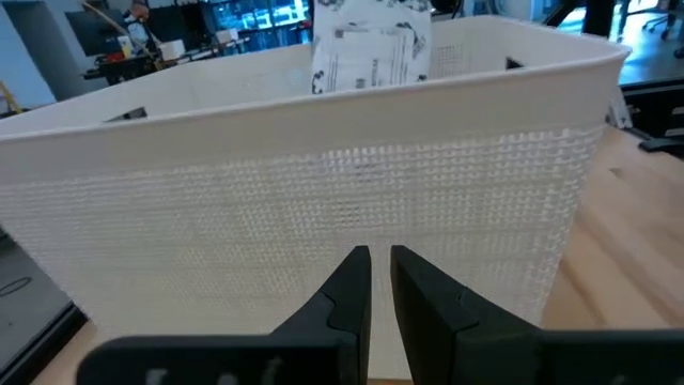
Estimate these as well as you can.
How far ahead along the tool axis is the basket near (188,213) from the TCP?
8.0 cm

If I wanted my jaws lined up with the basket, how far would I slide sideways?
left 9.7 cm

